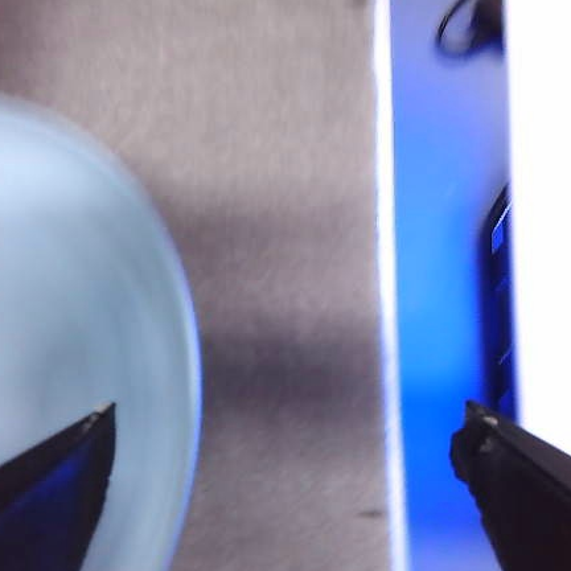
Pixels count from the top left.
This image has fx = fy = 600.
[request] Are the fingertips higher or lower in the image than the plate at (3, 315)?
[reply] lower
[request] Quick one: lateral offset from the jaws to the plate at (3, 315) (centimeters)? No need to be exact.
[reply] left by 10
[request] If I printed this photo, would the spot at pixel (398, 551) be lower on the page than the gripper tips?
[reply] yes
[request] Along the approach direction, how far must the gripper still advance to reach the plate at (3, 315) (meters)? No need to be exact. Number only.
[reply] 0.09
